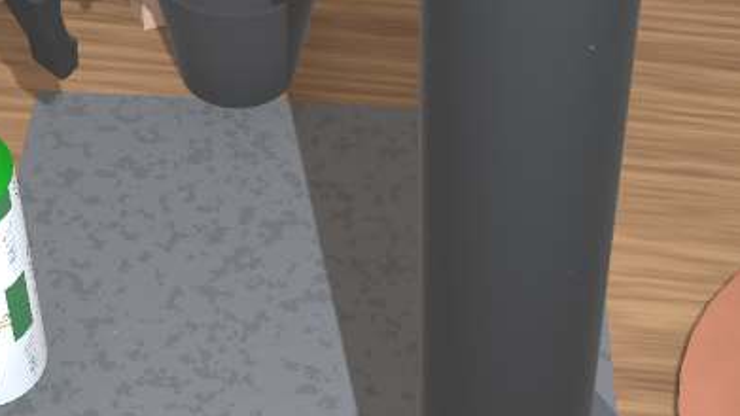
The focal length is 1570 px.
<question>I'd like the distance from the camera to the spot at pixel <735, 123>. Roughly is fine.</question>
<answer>Roughly 84 cm from the viewpoint.</answer>
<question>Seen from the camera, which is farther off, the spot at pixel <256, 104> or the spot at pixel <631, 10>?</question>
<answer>My answer is the spot at pixel <256, 104>.</answer>
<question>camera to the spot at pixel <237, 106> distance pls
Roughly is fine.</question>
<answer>Looks like 82 cm.</answer>
